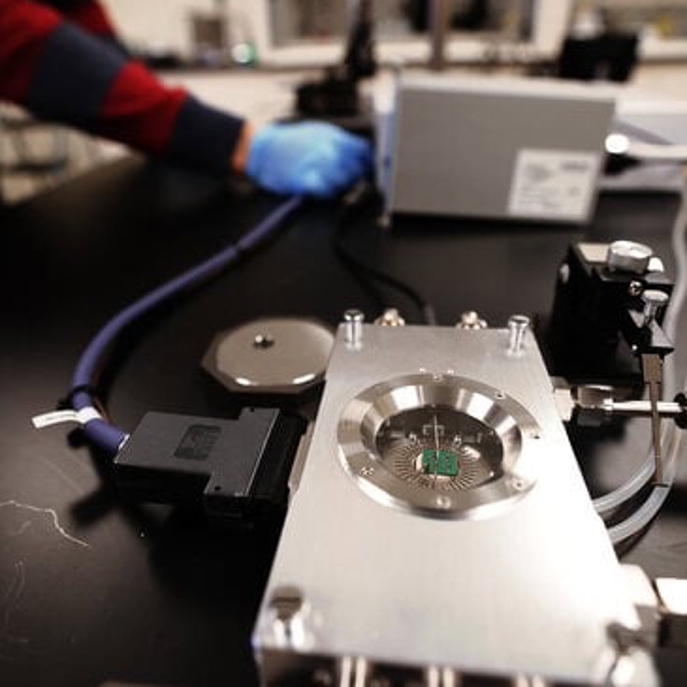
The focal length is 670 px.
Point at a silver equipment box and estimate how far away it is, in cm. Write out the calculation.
Position in the image: (495, 147)
Edges: (384, 147), (603, 147)
Size in the image = 603 - 384 = 219 px
Actual size: about 18.4 cm
Distance from the camera = focal length * actual size / size in the image = 670 * 18.4 / 219 = 56.3 cm
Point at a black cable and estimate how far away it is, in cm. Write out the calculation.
Position in the image: (369, 270)
Edges: (341, 215), (428, 324)
Size in the image = sqrt((428 - 341)^2 + (324 - 215)^2) = 139 px
Actual size: about 11.0 cm
Distance from the camera = focal length * actual size / size in the image = 670 * 11.0 / 139 = 53.0 cm
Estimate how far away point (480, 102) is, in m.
0.537
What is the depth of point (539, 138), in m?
0.551
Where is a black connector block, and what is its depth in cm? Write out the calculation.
Position in the image: (213, 463)
Edges: (115, 463), (292, 463)
Size in the image = 292 - 115 = 177 px
Actual size: about 7.7 cm
Distance from the camera = focal length * actual size / size in the image = 670 * 7.7 / 177 = 29.1 cm
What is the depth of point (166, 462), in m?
0.290
